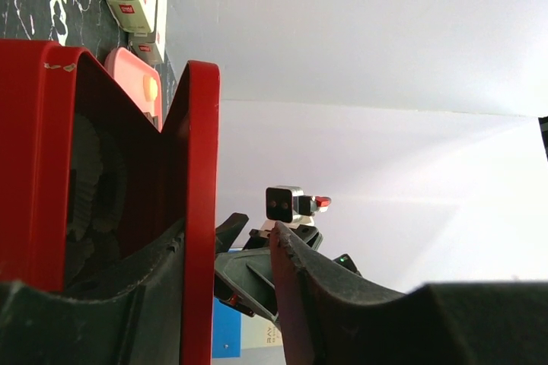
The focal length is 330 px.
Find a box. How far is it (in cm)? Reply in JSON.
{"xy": [131, 17], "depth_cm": 33.4}
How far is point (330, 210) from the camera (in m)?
0.83
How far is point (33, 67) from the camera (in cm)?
11.9
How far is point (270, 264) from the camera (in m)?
0.30
